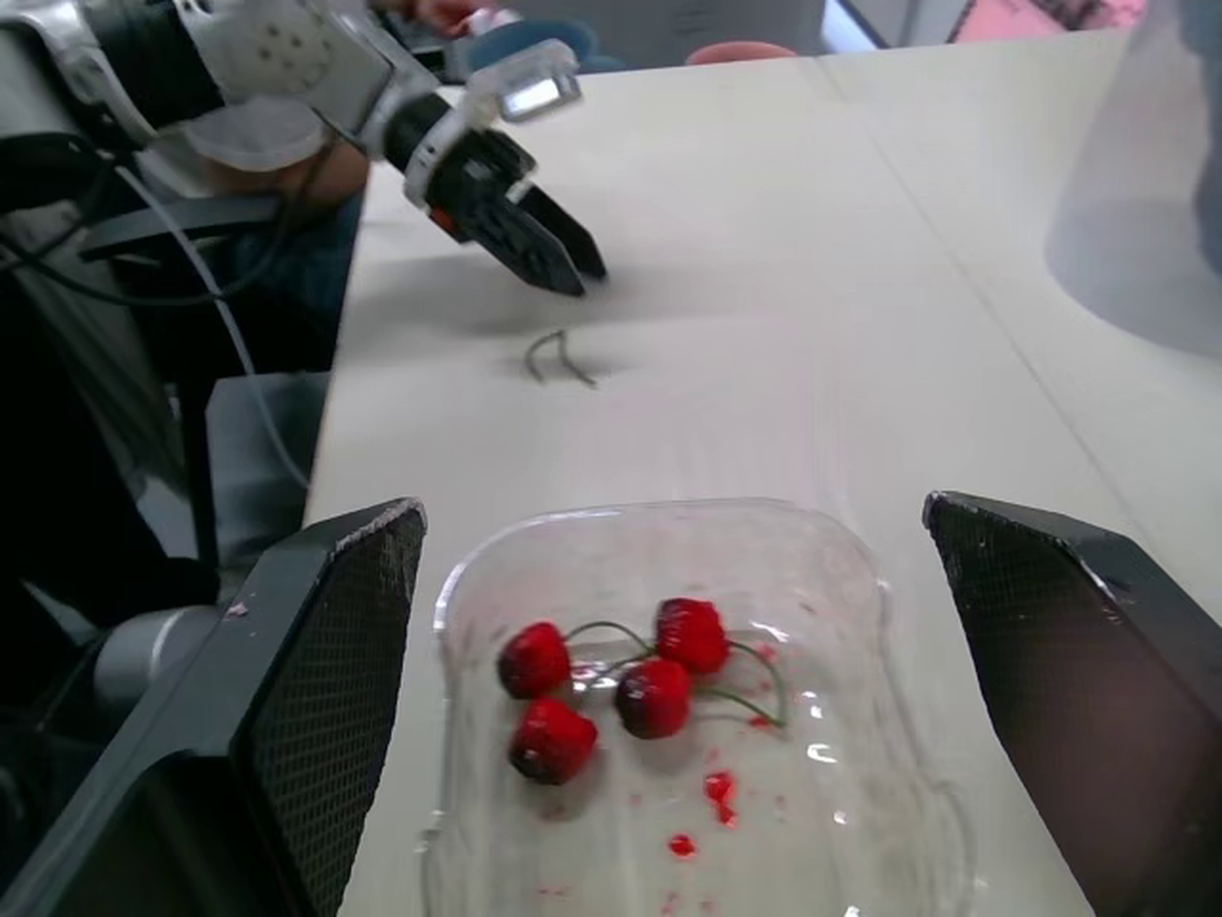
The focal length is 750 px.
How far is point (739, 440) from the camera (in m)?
0.389
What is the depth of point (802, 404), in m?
0.403
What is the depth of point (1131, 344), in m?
0.425
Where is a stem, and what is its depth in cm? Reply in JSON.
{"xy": [592, 625], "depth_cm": 32.1}
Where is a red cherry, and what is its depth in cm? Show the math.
Position in the image: (554, 740)
Edge pixels: (535, 780), (570, 709)
Size in pixels = sqrt((570 - 535)^2 + (780 - 709)^2) = 79 px
Actual size ≈ 2.7 cm
Depth = focal length * actual size / size in pixels = 750 * 2.7 / 79 = 25.6 cm
